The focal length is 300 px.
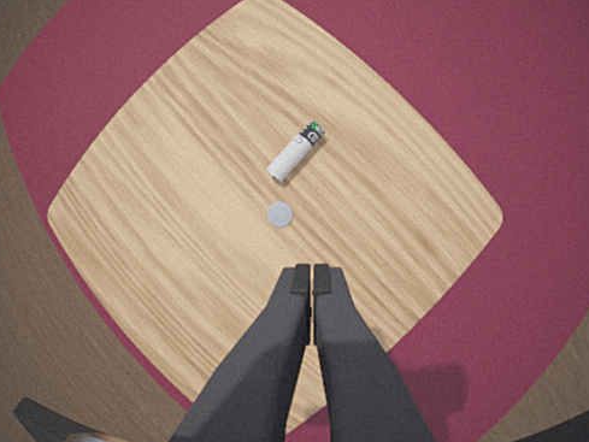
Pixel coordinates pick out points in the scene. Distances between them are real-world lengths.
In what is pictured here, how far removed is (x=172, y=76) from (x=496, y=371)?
404 millimetres

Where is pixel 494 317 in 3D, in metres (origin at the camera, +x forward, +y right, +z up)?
(0.210, 0.176, -0.085)

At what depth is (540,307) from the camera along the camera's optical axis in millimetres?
208

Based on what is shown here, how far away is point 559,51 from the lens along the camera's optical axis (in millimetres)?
212

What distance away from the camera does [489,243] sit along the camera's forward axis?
0.698 ft

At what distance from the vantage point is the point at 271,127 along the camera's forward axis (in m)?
0.223

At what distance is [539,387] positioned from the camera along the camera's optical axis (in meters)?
0.871

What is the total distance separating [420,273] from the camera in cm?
21.5

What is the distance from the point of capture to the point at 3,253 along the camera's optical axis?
3.286 ft

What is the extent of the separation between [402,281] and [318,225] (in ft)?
0.257

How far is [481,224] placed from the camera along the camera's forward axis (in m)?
0.213

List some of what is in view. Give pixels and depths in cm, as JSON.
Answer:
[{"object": "battery", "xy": [295, 151], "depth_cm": 20.7}, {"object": "coin", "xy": [280, 213], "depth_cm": 21.9}]

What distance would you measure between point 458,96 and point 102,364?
4.568 ft

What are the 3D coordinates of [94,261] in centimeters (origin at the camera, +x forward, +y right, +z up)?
(22.7, -18.3, -3.5)

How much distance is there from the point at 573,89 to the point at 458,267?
27.2 centimetres
